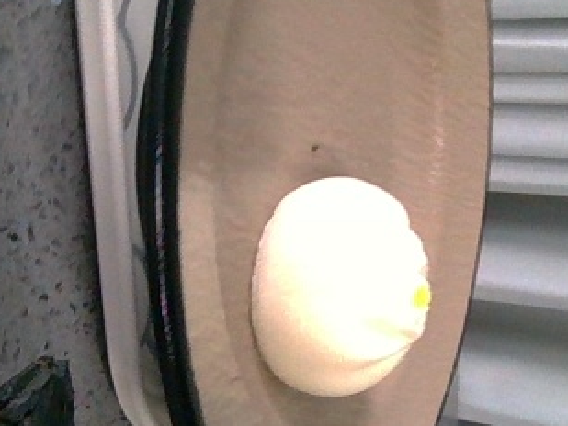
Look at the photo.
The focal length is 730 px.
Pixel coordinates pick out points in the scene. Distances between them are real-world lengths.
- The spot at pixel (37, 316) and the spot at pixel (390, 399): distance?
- 131 mm.
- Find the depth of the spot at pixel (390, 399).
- 244 mm.
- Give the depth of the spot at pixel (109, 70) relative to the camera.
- 153 mm.
